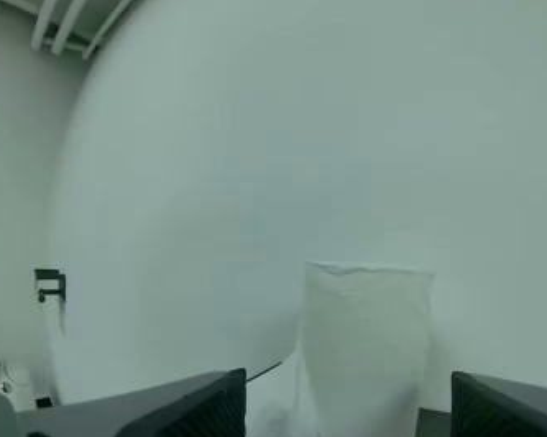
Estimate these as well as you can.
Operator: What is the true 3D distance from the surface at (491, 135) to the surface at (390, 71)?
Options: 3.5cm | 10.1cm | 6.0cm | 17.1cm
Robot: 10.1cm
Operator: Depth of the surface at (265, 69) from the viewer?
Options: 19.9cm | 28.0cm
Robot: 28.0cm
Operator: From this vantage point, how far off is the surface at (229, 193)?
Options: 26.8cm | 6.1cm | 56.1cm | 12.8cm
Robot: 26.8cm
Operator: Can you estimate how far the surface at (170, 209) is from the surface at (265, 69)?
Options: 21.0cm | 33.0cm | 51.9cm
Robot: 21.0cm
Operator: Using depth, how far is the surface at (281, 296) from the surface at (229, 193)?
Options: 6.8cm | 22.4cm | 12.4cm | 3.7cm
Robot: 12.4cm
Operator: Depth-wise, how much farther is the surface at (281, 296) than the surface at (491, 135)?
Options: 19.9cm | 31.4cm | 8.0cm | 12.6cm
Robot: 8.0cm
